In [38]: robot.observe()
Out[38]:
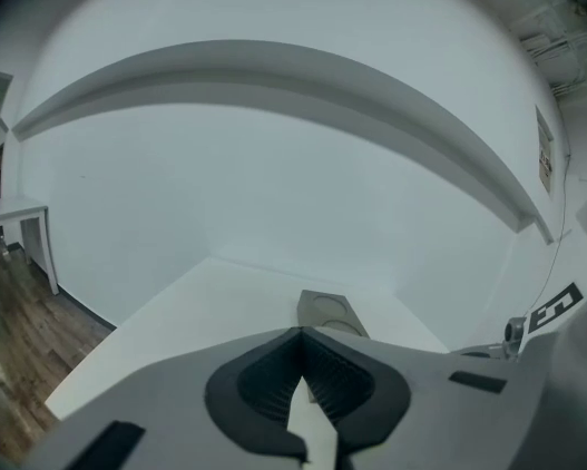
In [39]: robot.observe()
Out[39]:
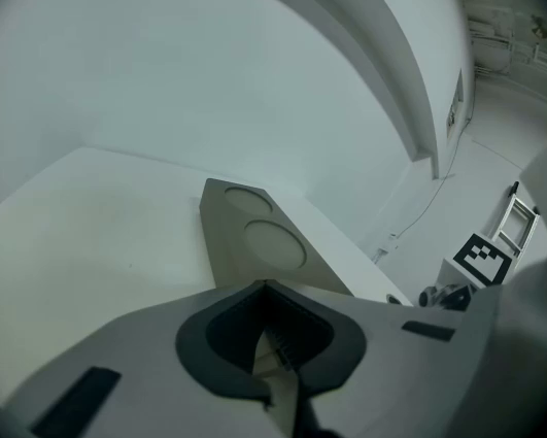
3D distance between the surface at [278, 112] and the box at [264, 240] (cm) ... 42
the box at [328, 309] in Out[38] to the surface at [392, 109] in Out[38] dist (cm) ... 73
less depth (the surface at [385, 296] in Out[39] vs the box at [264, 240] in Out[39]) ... box at [264, 240] in Out[39]
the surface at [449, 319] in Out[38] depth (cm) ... 70
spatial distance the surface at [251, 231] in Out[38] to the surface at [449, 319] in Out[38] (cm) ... 120
